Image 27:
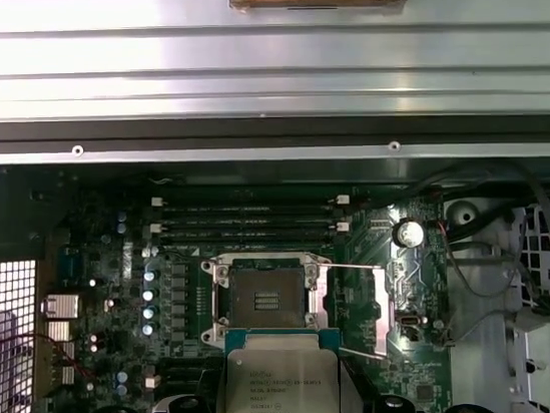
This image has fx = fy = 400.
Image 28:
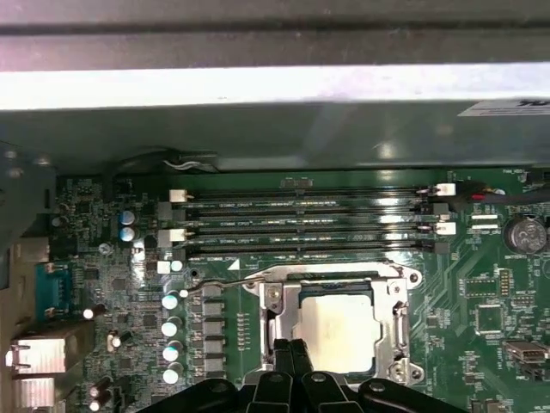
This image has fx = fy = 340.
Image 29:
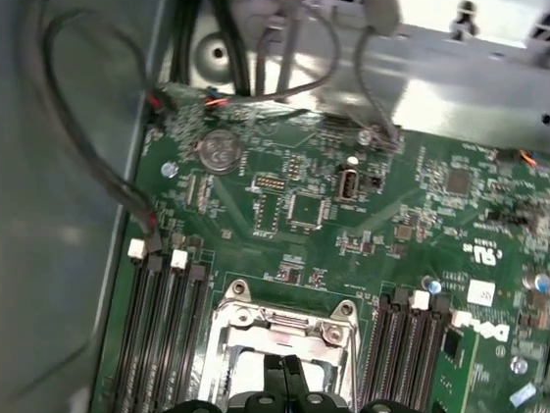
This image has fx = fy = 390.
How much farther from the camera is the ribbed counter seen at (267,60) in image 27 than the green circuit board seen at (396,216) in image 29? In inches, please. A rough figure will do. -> 6 in.
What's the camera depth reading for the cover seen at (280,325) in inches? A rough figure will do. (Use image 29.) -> Approximately 8 in.
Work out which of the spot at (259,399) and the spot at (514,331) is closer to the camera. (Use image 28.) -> The spot at (259,399).
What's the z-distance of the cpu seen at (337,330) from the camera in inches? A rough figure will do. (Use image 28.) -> Approximately 7 in.
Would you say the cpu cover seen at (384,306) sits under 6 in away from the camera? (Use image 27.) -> No.
